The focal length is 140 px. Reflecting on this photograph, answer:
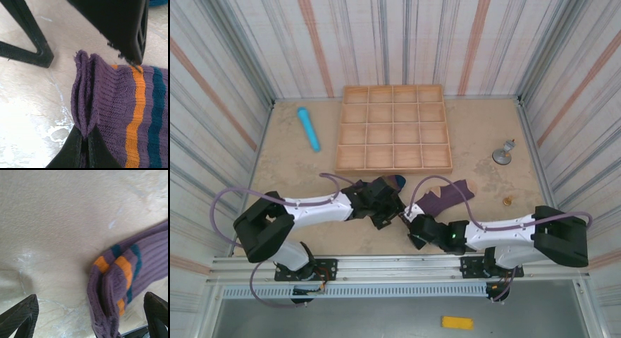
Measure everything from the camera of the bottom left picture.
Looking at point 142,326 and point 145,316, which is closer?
point 145,316

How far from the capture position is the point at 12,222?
7.5 cm

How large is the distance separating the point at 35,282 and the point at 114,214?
0.263ft

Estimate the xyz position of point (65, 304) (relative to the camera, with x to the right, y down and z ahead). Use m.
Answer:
(-0.018, 0.048, 0.132)

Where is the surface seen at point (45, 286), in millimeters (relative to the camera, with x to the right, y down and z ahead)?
(-30, 26, 109)

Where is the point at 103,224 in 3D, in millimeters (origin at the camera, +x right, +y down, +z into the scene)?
(15, -23, 107)

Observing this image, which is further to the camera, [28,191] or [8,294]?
[8,294]

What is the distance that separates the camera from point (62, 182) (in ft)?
0.254

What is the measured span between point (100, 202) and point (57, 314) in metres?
0.109

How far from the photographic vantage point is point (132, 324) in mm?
273

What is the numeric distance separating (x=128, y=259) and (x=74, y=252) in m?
0.049

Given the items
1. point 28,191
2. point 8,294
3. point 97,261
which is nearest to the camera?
point 28,191

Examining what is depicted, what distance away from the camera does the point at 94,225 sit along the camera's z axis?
103 millimetres

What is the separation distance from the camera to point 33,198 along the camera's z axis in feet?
0.243

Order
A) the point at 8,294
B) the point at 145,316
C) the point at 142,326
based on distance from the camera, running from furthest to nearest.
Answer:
the point at 142,326
the point at 145,316
the point at 8,294

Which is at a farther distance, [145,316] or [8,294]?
[145,316]

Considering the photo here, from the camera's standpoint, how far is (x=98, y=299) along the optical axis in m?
0.105

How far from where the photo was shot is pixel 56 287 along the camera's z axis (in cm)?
11.6

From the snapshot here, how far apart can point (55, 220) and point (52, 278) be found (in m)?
0.046

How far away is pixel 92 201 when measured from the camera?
9.3 cm

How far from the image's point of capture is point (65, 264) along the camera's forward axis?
0.354 feet
